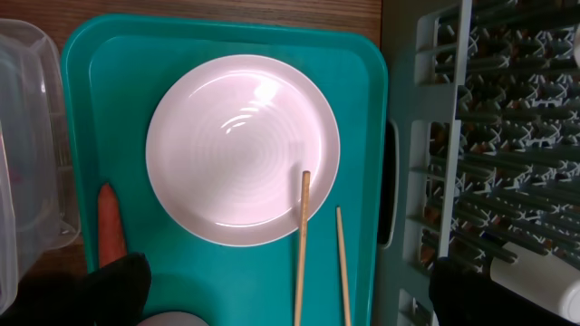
Prompt: Along the approach direction, how far is the grey dish rack at column 484, row 71 past the fingertips? Tell me briefly.
Response: 303 mm.

Prompt: Along the approach direction, how far is the orange carrot at column 111, row 239 past the fingertips? Tell me briefly.
Response: 136 mm.

Prompt: Along the approach direction, how far is the white plate at column 245, row 130 past the fingertips? Tell me briefly.
Response: 209 mm.

Prompt: Operator question: how far should I jog the arm left/right and up/down to center on the grey dish rack at column 484, row 71? Tell me briefly.
Response: Adjust 239 mm to the right and 16 mm up.

Prompt: How far left or right of the fingertips is the white plate at column 245, row 130? Tell me briefly.
Response: About 45 mm to the left.

